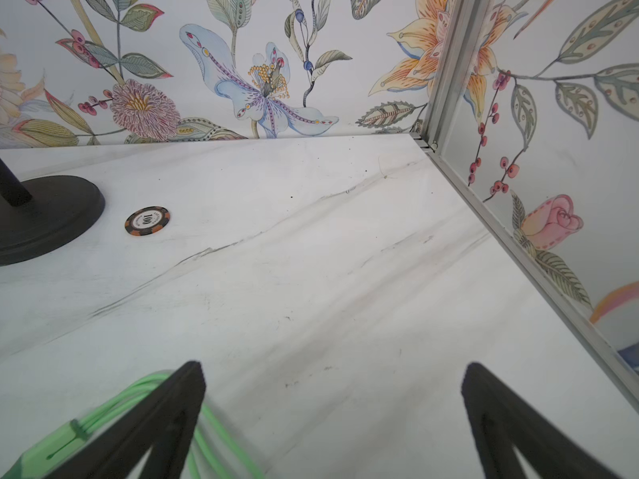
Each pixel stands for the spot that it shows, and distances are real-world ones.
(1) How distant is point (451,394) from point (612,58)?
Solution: ~12.4 in
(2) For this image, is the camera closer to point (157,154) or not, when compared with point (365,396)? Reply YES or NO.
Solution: NO
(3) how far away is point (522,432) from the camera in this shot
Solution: I'd estimate 2.7 in.
